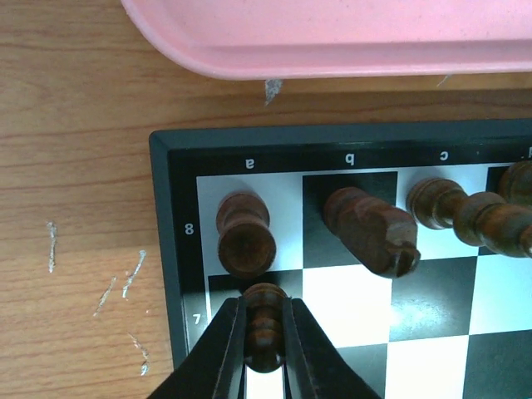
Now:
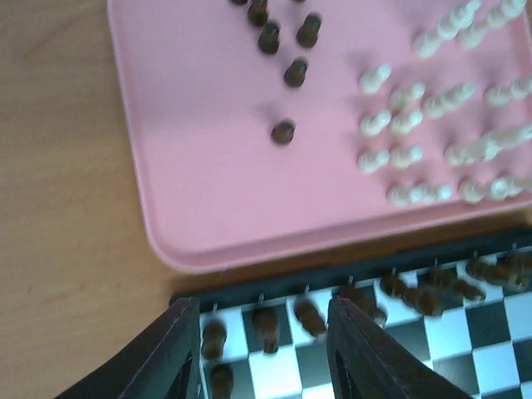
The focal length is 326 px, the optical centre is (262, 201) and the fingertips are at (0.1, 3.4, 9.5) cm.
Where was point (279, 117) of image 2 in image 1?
out of view
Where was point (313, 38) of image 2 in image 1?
out of view
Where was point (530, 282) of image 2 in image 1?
out of view
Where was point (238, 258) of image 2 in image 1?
[312, 67]
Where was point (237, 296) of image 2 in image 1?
[298, 150]
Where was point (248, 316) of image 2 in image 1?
[311, 192]
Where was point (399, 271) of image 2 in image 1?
out of view
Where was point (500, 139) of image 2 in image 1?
out of view
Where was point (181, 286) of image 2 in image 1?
[190, 114]
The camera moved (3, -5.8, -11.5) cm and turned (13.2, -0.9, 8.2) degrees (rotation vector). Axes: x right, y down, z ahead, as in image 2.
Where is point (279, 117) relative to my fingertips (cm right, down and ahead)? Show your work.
Match in image 1: out of view, so can't triangulate
Estimated depth ≈ 23.9 cm
Right of the camera = (x − centre x) × depth / focal length = (279 − 262) × 23.9 / 326 = 1.2 cm
Down from the camera = (y − centre y) × depth / focal length = (117 − 201) × 23.9 / 326 = -6.2 cm
From the fingertips = (right, down, depth) − fingertips = (1.2, -6.2, 23.9) − (0.1, 3.4, 9.5) = (1.1, -9.6, 14.4) cm
Between the fingers? no
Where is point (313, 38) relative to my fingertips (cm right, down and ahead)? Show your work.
Match in image 1: out of view, so can't triangulate
Estimated depth ≈ 23.1 cm
Right of the camera = (x − centre x) × depth / focal length = (313 − 262) × 23.1 / 326 = 3.6 cm
Down from the camera = (y − centre y) × depth / focal length = (38 − 201) × 23.1 / 326 = -11.6 cm
From the fingertips = (right, down, depth) − fingertips = (3.6, -11.6, 23.1) − (0.1, 3.4, 9.5) = (3.5, -15.0, 13.6) cm
Between the fingers? no
